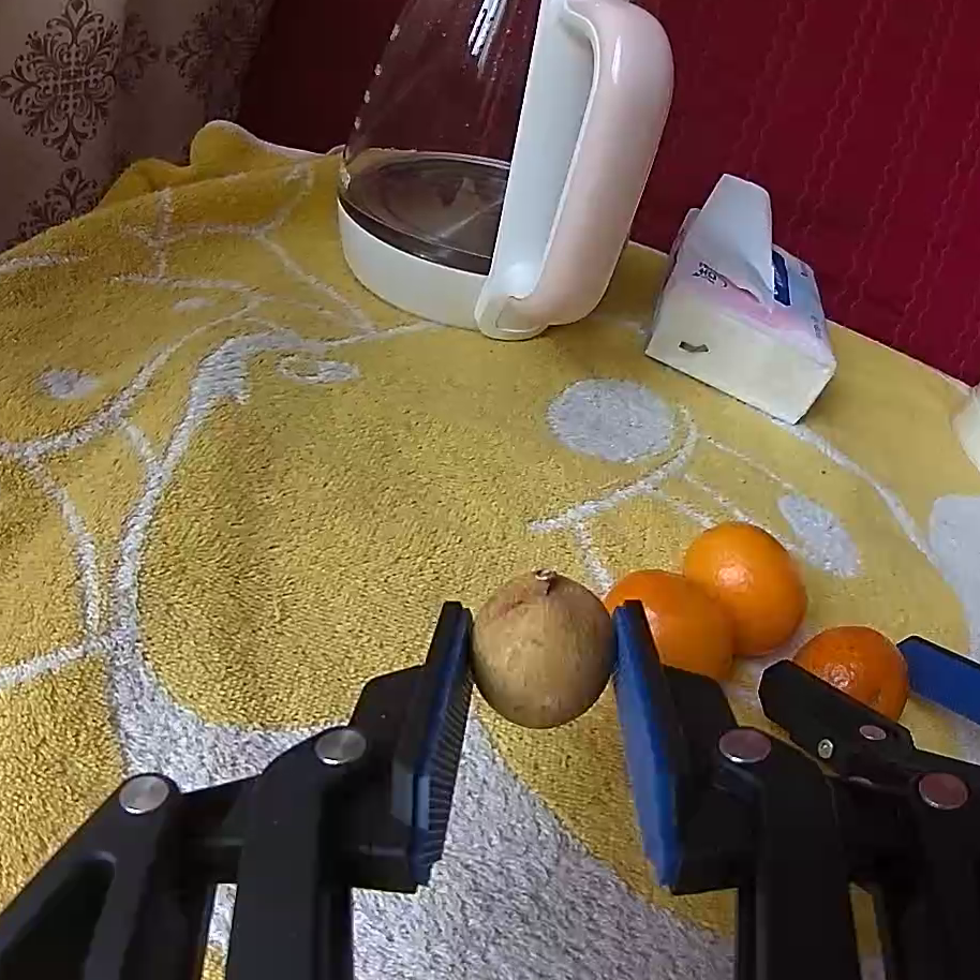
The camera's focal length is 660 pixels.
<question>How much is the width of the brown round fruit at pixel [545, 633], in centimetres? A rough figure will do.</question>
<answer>3 centimetres</answer>
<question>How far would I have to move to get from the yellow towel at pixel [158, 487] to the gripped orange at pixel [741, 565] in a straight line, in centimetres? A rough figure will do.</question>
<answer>18 centimetres</answer>
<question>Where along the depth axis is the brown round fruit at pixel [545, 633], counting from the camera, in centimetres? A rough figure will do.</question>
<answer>11 centimetres</answer>
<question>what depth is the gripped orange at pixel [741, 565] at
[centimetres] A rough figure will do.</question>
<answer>20 centimetres</answer>
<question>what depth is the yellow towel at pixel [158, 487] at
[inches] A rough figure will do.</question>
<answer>7 inches</answer>
